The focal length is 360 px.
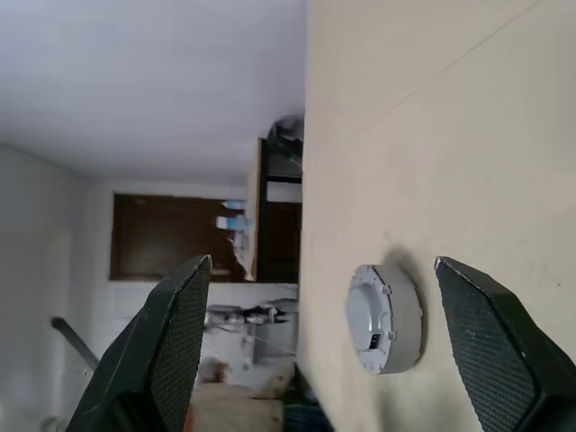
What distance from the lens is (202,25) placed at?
0.853m

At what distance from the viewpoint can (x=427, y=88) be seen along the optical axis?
27.9 cm

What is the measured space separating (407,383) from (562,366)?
0.822 feet

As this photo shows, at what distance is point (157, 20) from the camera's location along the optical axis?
84.0 cm

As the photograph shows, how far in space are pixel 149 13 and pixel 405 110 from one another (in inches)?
29.73

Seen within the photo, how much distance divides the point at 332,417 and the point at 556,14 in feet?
1.626

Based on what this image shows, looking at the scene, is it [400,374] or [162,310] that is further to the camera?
[400,374]

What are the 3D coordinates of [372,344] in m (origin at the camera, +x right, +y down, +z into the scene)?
(0.070, 0.101, 0.281)

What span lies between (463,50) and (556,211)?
130 millimetres

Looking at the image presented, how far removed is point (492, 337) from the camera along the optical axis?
74 mm

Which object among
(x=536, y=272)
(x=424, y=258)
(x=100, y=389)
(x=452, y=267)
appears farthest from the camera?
(x=424, y=258)

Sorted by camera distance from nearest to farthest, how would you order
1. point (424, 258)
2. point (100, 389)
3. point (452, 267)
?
point (100, 389)
point (452, 267)
point (424, 258)

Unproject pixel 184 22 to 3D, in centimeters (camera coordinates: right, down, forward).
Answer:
(-23.9, -46.5, 84.5)

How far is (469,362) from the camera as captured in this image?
0.084 meters

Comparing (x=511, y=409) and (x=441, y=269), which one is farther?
(x=441, y=269)

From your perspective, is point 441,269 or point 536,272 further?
point 536,272

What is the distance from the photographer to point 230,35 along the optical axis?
88.8cm

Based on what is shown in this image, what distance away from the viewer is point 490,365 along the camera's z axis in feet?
0.244

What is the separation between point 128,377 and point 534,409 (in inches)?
2.78

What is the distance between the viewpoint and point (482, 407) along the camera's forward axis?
0.078m

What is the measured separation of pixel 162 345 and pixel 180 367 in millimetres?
11

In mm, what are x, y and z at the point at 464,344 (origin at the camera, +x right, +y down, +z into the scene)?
(44, 31, 86)

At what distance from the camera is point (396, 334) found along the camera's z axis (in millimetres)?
263
